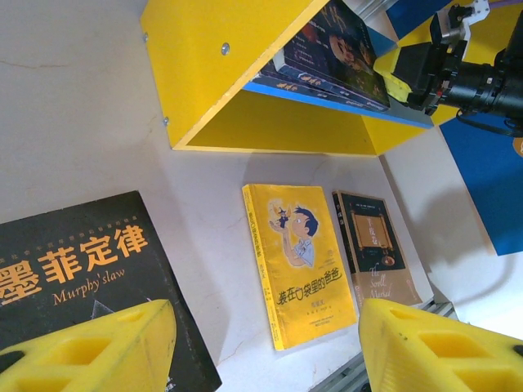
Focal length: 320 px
Operator: In the picture, would the yellow book seen at column 309, row 304 be moved right or left to get to the dark book seen at column 80, row 263? Format: JSON
Robot: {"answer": "left"}
Operator: Is the dark book seen at column 80, row 263 closer to the camera than the yellow book seen at column 309, row 304? Answer closer if so, farther if not. Format: JSON
Robot: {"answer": "closer"}
